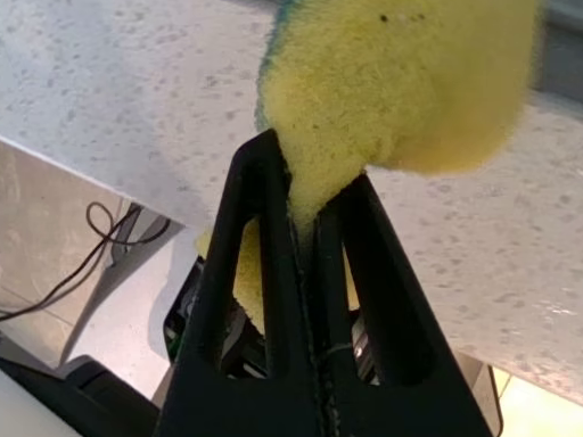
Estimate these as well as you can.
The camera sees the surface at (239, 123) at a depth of 0.30 m.
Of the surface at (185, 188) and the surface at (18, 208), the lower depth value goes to the surface at (185, 188).
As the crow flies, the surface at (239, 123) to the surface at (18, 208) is 1.29 m.
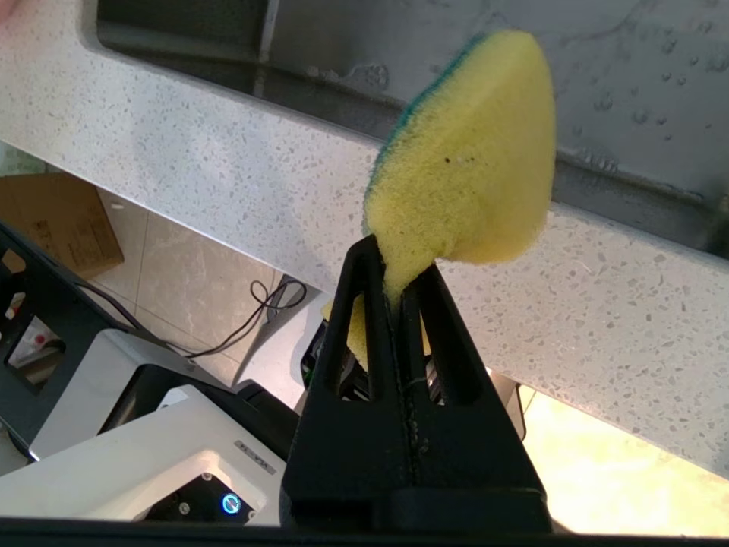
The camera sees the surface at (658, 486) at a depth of 1.10 m.
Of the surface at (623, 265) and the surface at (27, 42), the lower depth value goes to the surface at (623, 265).
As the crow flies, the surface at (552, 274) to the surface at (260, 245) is 0.18 m.
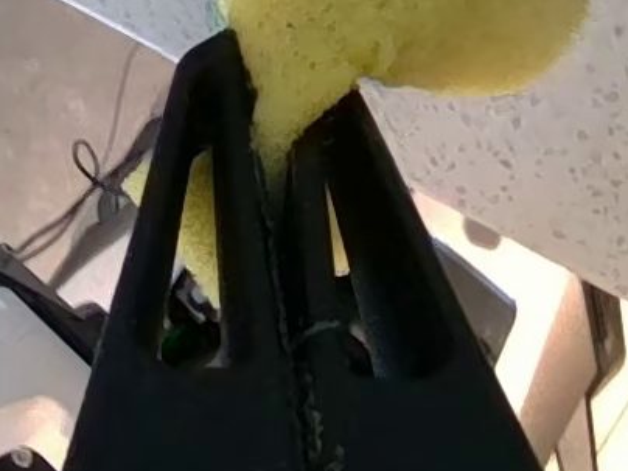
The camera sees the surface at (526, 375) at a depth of 1.02 m.
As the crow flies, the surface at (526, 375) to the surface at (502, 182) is 0.69 m.
